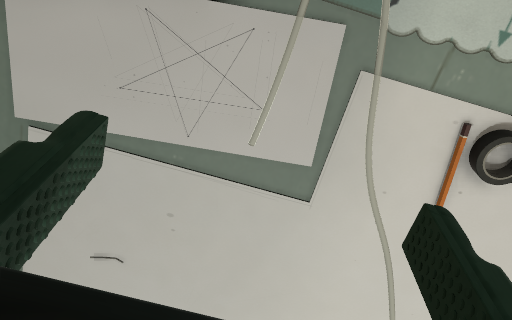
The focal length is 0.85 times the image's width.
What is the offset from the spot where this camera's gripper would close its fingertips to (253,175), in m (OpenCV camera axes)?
(-0.005, 0.009, 0.346)

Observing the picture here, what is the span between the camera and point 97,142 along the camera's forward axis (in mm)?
137

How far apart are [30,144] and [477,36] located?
425 millimetres

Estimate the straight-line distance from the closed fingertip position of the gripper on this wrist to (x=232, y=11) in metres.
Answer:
0.307

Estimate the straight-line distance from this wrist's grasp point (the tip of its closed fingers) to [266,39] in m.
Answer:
0.304

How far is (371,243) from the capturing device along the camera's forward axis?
528 mm

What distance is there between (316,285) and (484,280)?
0.463 m

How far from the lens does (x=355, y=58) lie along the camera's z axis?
436mm

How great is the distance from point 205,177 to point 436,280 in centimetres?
38.4

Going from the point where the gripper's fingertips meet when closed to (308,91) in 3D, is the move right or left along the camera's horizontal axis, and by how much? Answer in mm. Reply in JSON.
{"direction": "right", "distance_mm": 52}

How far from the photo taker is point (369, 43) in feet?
1.407

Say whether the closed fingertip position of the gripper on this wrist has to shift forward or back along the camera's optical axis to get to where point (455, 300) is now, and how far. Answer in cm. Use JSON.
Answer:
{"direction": "back", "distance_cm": 3.2}

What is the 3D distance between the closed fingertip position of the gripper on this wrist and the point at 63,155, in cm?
6.6

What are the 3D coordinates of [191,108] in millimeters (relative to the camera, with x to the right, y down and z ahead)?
(-69, -55, 463)

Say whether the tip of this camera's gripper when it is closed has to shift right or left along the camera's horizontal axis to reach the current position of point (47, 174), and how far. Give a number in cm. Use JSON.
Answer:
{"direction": "left", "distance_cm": 5.3}

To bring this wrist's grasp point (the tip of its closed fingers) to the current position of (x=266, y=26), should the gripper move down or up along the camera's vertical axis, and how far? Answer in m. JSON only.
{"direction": "up", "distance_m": 0.138}

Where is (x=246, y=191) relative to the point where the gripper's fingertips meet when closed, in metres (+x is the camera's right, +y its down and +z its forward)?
(-0.014, 0.028, 0.352)

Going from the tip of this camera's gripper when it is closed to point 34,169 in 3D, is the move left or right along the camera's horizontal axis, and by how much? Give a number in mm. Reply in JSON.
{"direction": "left", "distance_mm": 56}

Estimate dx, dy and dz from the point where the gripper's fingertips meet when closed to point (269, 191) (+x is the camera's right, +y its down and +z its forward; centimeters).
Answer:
(1.3, 2.8, 35.2)

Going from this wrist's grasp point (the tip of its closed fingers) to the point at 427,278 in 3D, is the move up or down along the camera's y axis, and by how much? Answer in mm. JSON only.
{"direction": "down", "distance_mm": 29}
